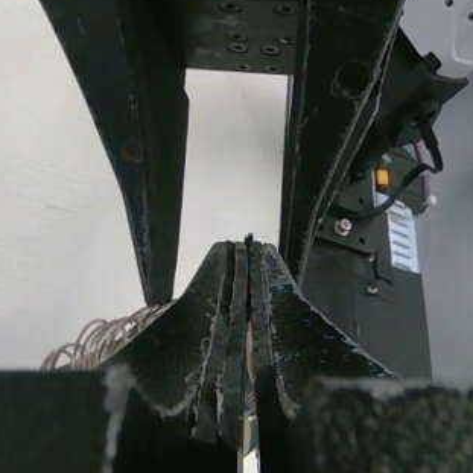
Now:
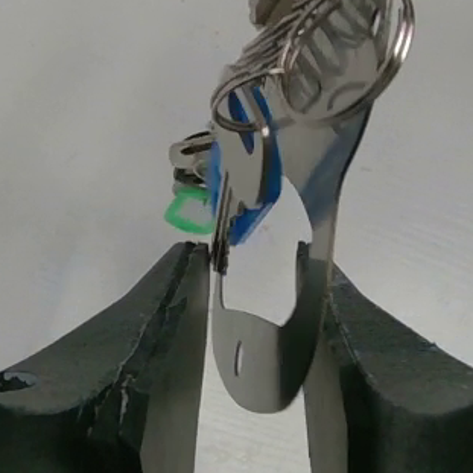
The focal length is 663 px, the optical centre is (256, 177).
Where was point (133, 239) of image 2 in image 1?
out of view
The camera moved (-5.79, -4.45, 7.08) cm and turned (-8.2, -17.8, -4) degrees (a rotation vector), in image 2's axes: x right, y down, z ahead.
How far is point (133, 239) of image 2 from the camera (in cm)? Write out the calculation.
Same point in image 1: out of view, so can't triangulate
Depth by eye ~ 34.0 cm
